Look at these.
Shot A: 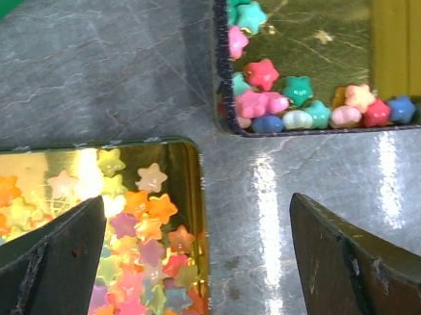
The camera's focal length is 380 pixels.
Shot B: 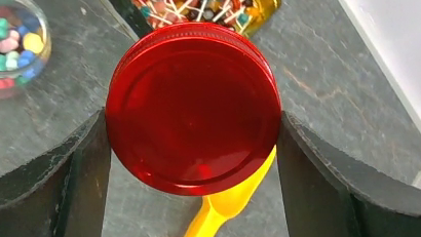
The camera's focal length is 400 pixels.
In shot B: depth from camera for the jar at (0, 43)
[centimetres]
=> 34.8
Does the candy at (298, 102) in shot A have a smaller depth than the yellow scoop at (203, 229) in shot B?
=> Yep.
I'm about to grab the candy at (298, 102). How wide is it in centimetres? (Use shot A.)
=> 2.3
